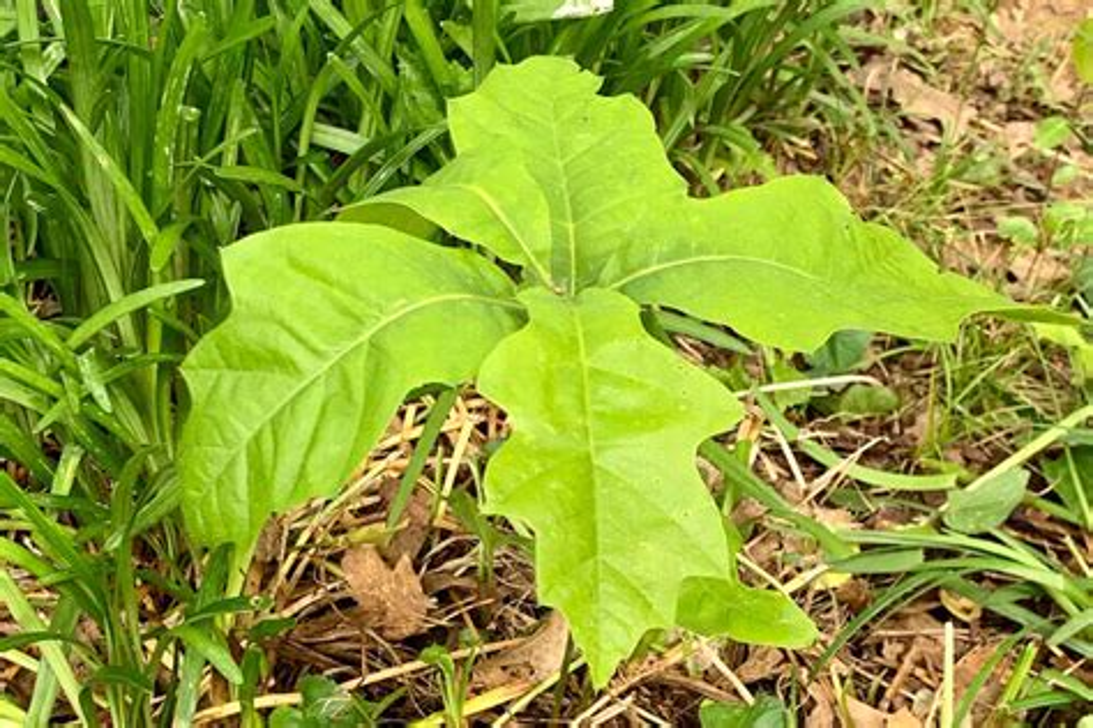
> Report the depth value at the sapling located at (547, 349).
69.0 cm
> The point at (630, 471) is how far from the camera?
67.0 cm
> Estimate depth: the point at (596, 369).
69.2 cm
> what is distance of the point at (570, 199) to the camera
75.8 cm
